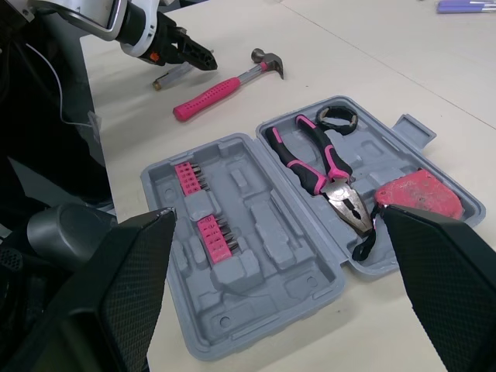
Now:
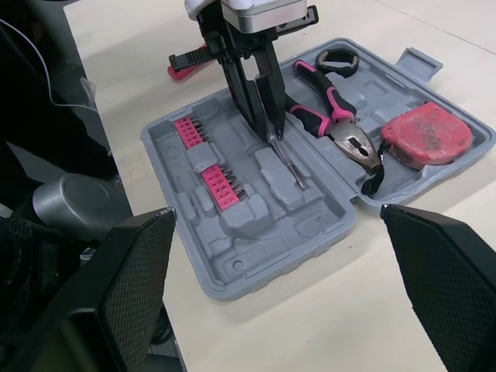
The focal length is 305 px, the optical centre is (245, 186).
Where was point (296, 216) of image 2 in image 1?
[287, 275]
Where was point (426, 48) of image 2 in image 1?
[422, 112]
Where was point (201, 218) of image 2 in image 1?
[192, 270]
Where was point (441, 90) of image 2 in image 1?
[434, 156]
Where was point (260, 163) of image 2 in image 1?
[255, 217]
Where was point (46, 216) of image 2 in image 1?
[39, 246]
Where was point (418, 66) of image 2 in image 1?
[413, 133]
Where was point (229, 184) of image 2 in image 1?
[223, 236]
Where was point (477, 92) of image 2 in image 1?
[468, 161]
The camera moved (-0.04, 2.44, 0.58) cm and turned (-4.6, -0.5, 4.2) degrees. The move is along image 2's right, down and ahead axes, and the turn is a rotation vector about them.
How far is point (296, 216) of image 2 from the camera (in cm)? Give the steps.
Match in image 1: (287, 275)
Lens distortion: small
Corrected for the turn = (287, 275) rotated by (4.6, 0.5, -4.2) degrees = (294, 246)
Disparity in y = 246 - 216 = 30 px
Pixels from centre = 246 - 186 = 60 px
Depth = (focal length * move down - pixels from centre * move ahead) / disparity = (305 * 2.44 - 60 * 0.58) / 30 = (744.2 - 34.8) / 30 = 709.4 / 30 = 23.6 cm
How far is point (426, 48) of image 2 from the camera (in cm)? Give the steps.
Match in image 1: (422, 112)
Lens distortion: small
Corrected for the turn = (422, 112) rotated by (4.6, 0.5, -4.2) degrees = (423, 72)
Disparity in y = 72 - 48 = 24 px
Pixels from centre = 72 - 186 = -114 px
Depth = (focal length * move down - pixels from centre * move ahead) / disparity = (305 * 2.44 - (-114) * 0.58) / 24 = (744.2 - (-66.12)) / 24 = 810.32 / 24 = 33.8 cm
